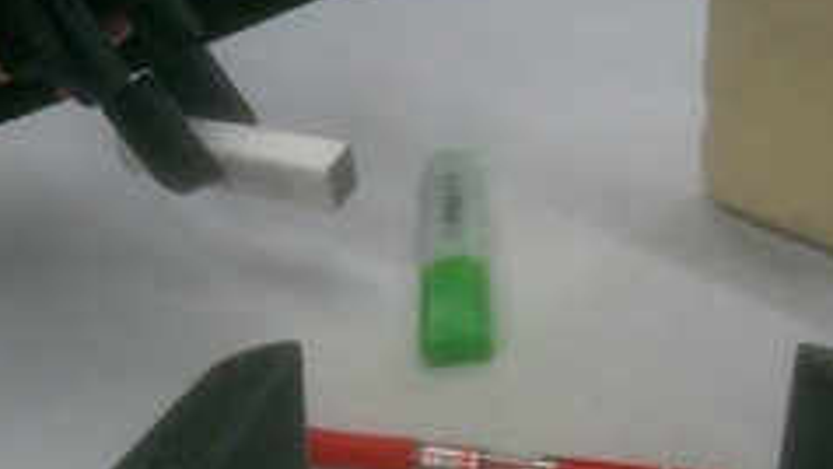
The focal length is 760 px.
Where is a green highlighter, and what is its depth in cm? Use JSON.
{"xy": [456, 344], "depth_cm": 24.5}
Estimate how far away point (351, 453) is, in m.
0.218
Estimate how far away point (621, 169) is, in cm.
32.3
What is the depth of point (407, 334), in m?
0.265
